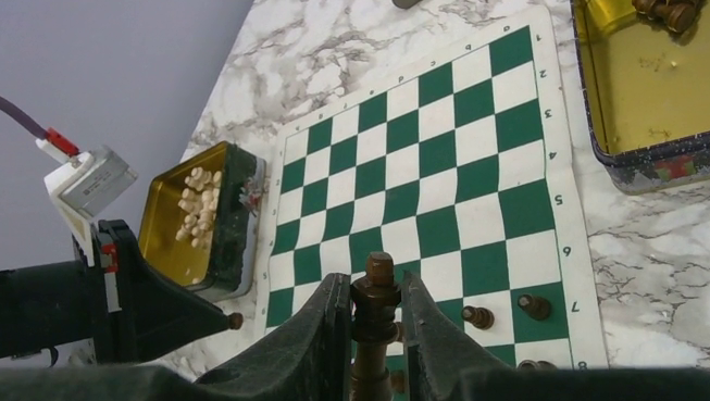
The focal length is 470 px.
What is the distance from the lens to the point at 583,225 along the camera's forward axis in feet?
0.989

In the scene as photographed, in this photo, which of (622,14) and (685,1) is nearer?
(685,1)

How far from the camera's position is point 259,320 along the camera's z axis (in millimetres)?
487

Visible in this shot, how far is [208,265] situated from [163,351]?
0.123 metres

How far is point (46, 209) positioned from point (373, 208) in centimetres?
51.4

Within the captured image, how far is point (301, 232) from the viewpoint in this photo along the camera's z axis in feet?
1.608

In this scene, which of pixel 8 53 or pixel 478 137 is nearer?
pixel 478 137

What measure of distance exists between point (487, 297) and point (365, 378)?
0.206 meters

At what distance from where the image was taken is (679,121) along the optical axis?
281mm

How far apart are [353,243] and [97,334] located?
209 millimetres

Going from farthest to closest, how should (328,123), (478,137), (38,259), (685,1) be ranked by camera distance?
(38,259) → (328,123) → (478,137) → (685,1)

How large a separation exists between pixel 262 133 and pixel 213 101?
0.170m

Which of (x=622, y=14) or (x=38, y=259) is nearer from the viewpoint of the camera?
(x=622, y=14)

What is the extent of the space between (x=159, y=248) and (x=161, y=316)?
294mm

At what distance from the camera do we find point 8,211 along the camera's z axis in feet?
2.173

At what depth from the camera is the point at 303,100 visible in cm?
57.6

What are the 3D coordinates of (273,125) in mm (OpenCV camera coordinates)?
(-100, -92, 600)

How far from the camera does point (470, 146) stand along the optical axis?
0.387 metres

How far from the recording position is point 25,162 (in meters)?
0.665

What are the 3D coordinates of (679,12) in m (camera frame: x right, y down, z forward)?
(0.208, -0.121, 0.290)

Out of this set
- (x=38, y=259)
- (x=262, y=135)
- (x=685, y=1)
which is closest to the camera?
(x=685, y=1)

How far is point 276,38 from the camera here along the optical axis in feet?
2.227

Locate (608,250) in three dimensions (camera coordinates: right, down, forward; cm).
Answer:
(16.1, 3.2, 28.6)
